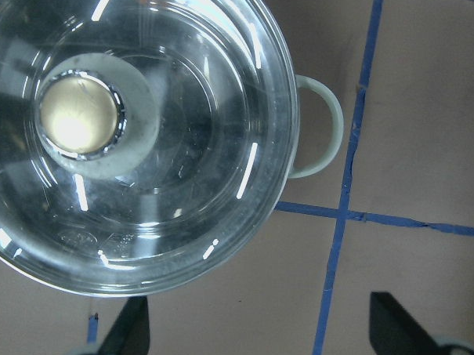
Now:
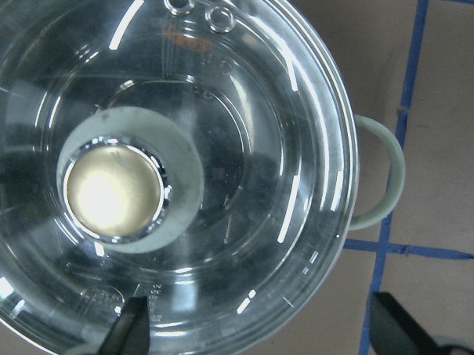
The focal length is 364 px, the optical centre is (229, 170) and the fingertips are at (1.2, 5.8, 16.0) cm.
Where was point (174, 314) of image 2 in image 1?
[141, 253]
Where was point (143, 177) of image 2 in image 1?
[103, 103]
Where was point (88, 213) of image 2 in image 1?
[56, 132]
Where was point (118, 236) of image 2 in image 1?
[80, 153]
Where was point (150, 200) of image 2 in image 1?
[107, 123]
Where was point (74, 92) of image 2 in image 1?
[62, 57]
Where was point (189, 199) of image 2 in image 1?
[146, 133]
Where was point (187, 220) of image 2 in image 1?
[145, 152]
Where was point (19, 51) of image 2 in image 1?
[11, 12]
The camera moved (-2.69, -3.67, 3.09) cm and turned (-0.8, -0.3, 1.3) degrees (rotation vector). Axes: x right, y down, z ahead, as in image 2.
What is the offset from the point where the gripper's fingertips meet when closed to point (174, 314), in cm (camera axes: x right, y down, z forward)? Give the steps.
Match in image 1: (141, 253)
Lens distortion: small
With the camera's turn undone = (141, 253) rotated by (0.8, 0.3, -1.3) degrees = (145, 250)
Disparity in y = 250 - 314 = -64 px
Pixels from centre = 250 - 170 = 80 px
Depth = (focal length * move down - pixels from centre * move ahead) / disparity = (364 * (-3.67) - 80 * 3.09) / (-64) = (-1335.88 - 247.2) / (-64) = -1583.08 / (-64) = 24.7 cm
Right of the camera = (x - centre x) * depth / focal length = (174 - 229) * 24.7 / 364 = -3.7 cm
Down from the camera = (y - centre y) * depth / focal length = (314 - 170) * 24.7 / 364 = 9.8 cm
Offset = (right, down, depth) - fingertips = (-3.7, 9.8, 24.7) - (1.2, 5.8, 16.0) = (-4.9, 4.0, 8.7) cm
Between the fingers? no
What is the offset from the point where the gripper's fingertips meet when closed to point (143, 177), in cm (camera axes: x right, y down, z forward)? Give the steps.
Match in image 1: (103, 103)
Lens distortion: small
With the camera's turn undone = (103, 103) rotated by (0.8, 0.3, -1.3) degrees = (103, 101)
Disparity in y = 101 - 177 = -76 px
Pixels from centre = 101 - 170 = -69 px
Depth = (focal length * move down - pixels from centre * move ahead) / disparity = (364 * (-3.67) - (-69) * 3.09) / (-76) = (-1335.88 - (-213.21)) / (-76) = -1122.67 / (-76) = 14.8 cm
Right of the camera = (x - centre x) * depth / focal length = (143 - 229) * 14.8 / 364 = -3.5 cm
Down from the camera = (y - centre y) * depth / focal length = (177 - 170) * 14.8 / 364 = 0.3 cm
Offset = (right, down, depth) - fingertips = (-3.5, 0.3, 14.8) - (1.2, 5.8, 16.0) = (-4.7, -5.5, -1.2) cm
Between the fingers? no
